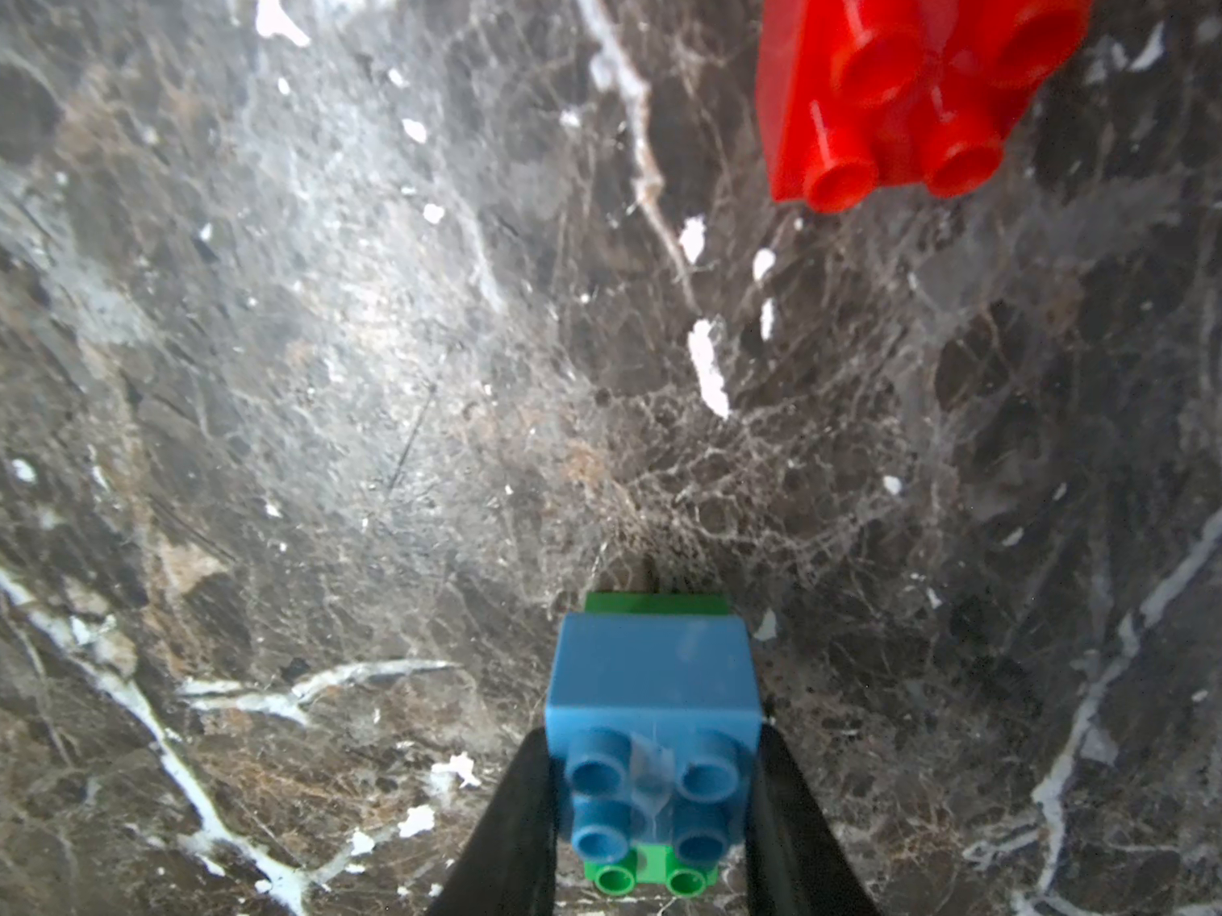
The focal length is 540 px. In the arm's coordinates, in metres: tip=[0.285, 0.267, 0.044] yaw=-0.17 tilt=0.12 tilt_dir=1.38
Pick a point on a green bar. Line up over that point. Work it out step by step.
Green bar: pixel (614, 598)
Where the gripper would land: (644, 755)
Gap right in the image: about -0.008 m
Gap up in the image: about 0.010 m
Image right, in the arm's axes = (cos(yaw), sin(yaw)) = (cos(-0.17), sin(-0.17)) = (0.986, -0.169)
Image up, in the arm's axes = (-sin(yaw), cos(yaw)) = (0.169, 0.986)
Move = gap right * image right + gap up * image up = -0.008 * (0.986, -0.169) + 0.010 * (0.169, 0.986) = (-0.006, 0.011) m
New position = tip + move = (0.285, 0.267) + (-0.006, 0.011) = (0.279, 0.278) m
Length of the move = sqrt((-0.006)^2 + 0.011^2) = 0.013 m
Lined up before moving (within 0.02 m)? 0.013 < 0.02, so yes
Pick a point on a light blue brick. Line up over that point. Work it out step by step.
Light blue brick: pixel (652, 696)
Where the gripper would land: (644, 755)
Gap right in the image: about 0.001 m
Gap up in the image: about 0.018 m
Image right, in the arm's axes = (cos(yaw), sin(yaw)) = (cos(-0.17), sin(-0.17)) = (0.986, -0.169)
Image up, in the arm's axes = (-sin(yaw), cos(yaw)) = (0.169, 0.986)
Move = gap right * image right + gap up * image up = 0.001 * (0.986, -0.169) + 0.018 * (0.169, 0.986) = (0.004, 0.018) m
New position = tip + move = (0.285, 0.267) + (0.004, 0.018) = (0.289, 0.285) m
Length of the move = sqrt(0.004^2 + 0.018^2) = 0.018 m
Lined up before moving (within 0.02 m)? 0.018 < 0.02, so yes
